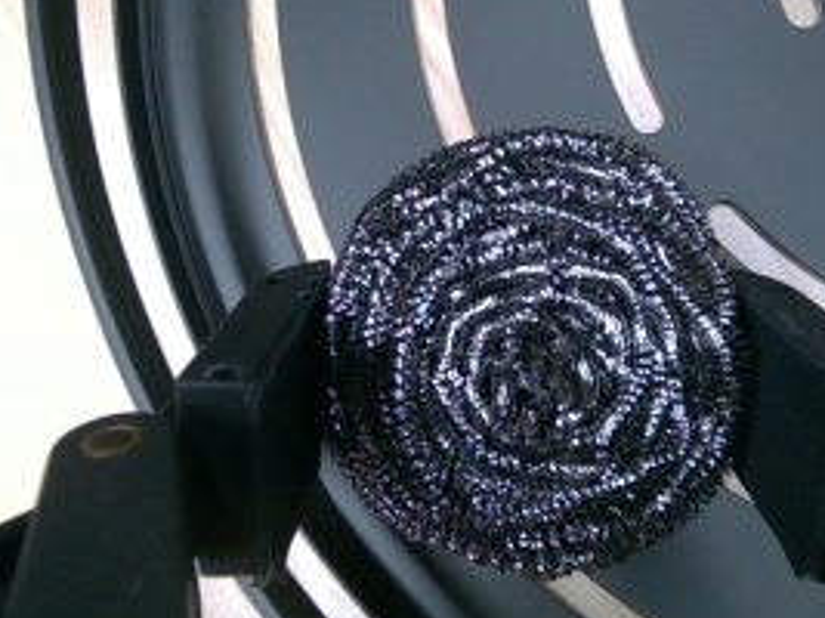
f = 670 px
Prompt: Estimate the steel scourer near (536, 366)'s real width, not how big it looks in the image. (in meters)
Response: 0.044m.

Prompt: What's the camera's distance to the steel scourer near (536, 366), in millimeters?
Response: 68mm.

